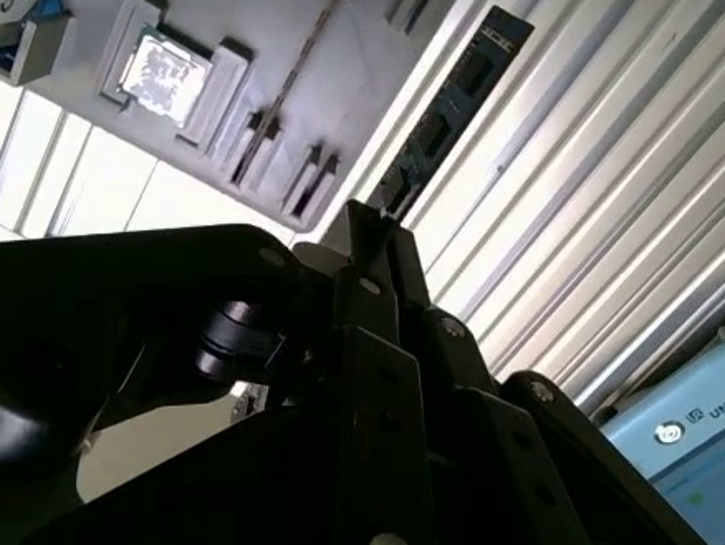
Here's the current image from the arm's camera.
Looking at this photo, what's the depth of the memory stick at <454, 111>? Give it in cm.
15 cm
Looking at this photo, what's the depth of the surface at <712, 535>? Give it in cm.
44 cm
Looking at this photo, what's the depth of the surface at <57, 201>? Give it in cm.
37 cm
Looking at this photo, what's the depth of the surface at <719, 121>? Give it in cm.
34 cm
Looking at this photo, what's the depth of the surface at <222, 201>? Give it in cm.
37 cm
Looking at this photo, what's the depth of the surface at <576, 302>? Give it in cm.
39 cm
Estimate, in the real 3D scene, the distance from the surface at <719, 121> to the memory stick at <454, 111>. Give it in cm.
26 cm
For this image, determine the depth of the surface at <591, 280>. Give it in cm.
39 cm
